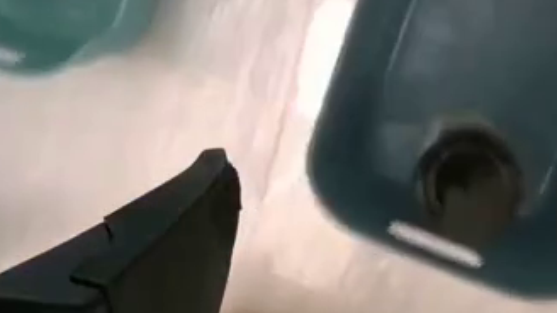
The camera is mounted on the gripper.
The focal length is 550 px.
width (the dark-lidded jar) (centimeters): 4.1
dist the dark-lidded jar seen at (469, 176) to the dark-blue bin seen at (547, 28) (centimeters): 13.2
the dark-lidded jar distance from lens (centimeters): 21.8
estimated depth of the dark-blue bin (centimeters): 31.0
